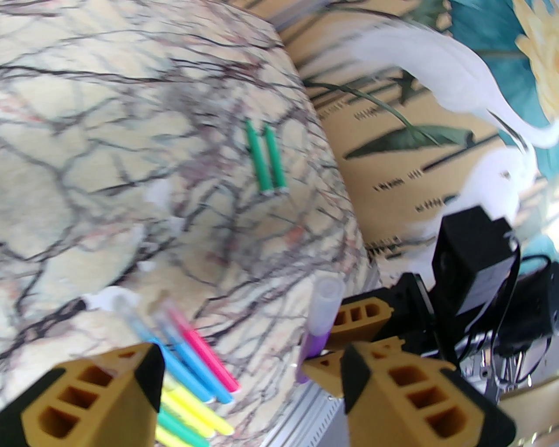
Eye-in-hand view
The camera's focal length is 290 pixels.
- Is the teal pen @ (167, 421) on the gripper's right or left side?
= left
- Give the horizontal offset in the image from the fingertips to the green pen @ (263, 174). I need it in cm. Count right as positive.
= 3.2
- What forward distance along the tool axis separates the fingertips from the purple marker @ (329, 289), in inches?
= 1.4
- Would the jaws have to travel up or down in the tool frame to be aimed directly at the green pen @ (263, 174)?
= down
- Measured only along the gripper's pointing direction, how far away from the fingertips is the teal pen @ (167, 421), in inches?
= 1.4
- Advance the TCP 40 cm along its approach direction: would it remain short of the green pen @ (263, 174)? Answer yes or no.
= No.
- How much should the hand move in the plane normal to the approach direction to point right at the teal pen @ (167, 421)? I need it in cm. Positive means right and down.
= [-6.9, 17.0]
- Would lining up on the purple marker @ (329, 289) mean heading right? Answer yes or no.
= Yes.
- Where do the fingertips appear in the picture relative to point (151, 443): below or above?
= Above.
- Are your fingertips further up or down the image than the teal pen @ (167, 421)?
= Up.
